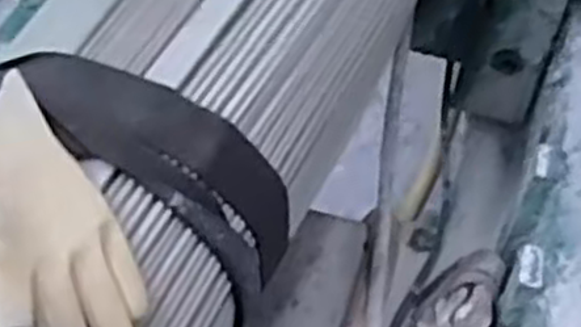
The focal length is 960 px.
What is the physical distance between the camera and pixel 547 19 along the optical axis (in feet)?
3.155

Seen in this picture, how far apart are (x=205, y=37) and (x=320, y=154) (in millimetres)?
132

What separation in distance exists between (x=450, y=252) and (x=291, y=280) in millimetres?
162

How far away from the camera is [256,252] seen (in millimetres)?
665

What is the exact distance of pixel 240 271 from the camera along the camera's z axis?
0.652 meters

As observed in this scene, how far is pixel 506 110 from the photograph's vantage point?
1042mm

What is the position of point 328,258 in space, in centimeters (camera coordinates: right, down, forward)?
(3.8, 9.6, 99.2)

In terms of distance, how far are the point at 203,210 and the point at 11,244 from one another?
12.8cm

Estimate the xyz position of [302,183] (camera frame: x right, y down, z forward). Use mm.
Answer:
(9, 15, 740)

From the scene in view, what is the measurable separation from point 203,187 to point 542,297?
263 mm

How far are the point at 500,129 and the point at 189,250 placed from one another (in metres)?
0.542

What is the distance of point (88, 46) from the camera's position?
0.723 meters

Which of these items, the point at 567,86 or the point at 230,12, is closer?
the point at 230,12

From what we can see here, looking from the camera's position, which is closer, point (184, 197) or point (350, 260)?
point (184, 197)

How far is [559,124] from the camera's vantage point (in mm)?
853

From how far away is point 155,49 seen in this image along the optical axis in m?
0.710

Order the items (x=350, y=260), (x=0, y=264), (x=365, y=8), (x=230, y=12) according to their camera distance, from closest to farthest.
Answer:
1. (x=0, y=264)
2. (x=230, y=12)
3. (x=365, y=8)
4. (x=350, y=260)

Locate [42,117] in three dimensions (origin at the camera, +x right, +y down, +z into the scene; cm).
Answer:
(-17.0, -3.1, 65.1)

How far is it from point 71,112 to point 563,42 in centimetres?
52.8

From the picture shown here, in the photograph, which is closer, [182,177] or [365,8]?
[182,177]

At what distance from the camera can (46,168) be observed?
2.045 feet

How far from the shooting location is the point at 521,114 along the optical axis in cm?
103.5

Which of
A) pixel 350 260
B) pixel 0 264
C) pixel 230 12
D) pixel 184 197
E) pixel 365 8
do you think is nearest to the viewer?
pixel 0 264
